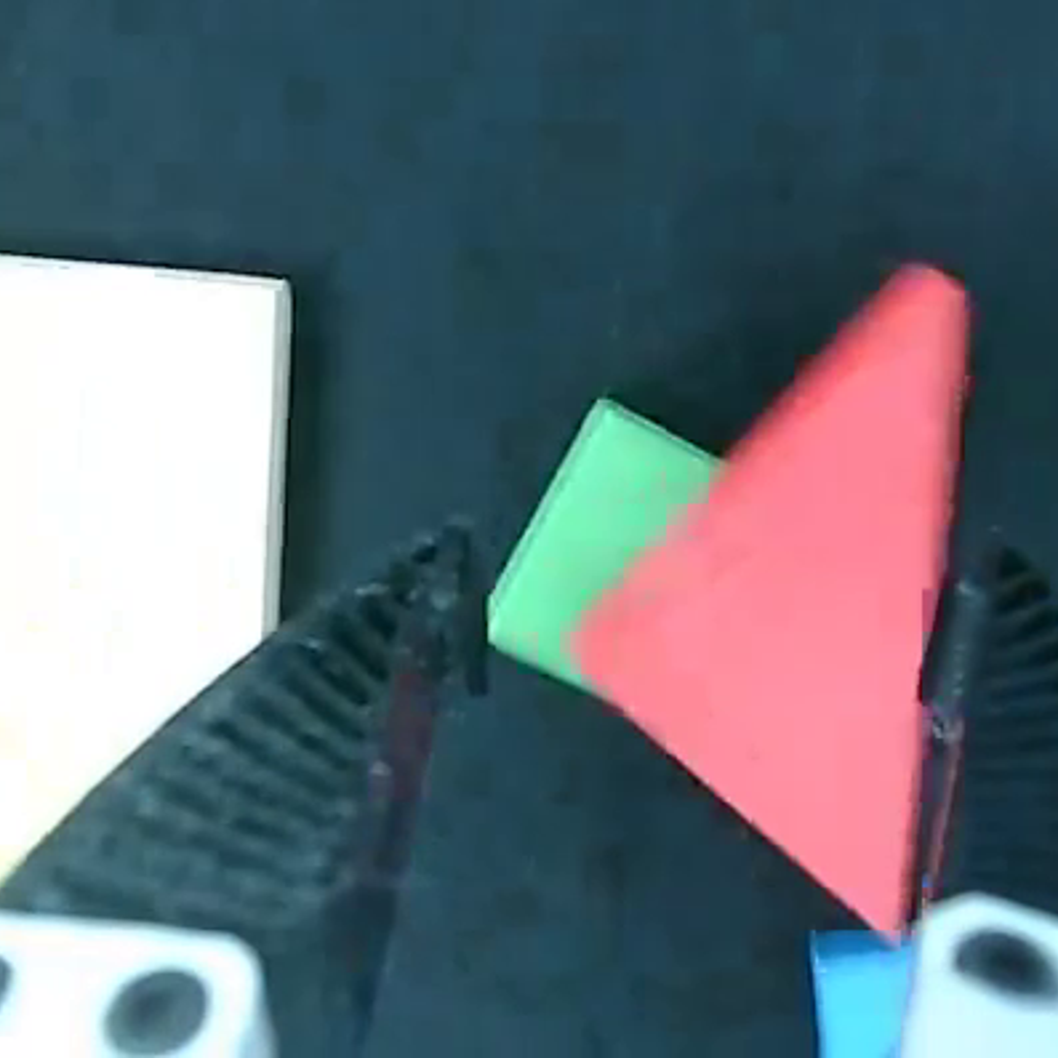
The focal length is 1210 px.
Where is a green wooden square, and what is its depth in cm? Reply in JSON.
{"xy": [624, 483], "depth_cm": 16.3}
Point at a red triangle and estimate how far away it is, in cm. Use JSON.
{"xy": [755, 643], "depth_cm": 15.3}
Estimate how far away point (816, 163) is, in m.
0.166
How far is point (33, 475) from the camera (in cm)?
16.8
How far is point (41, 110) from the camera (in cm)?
16.2
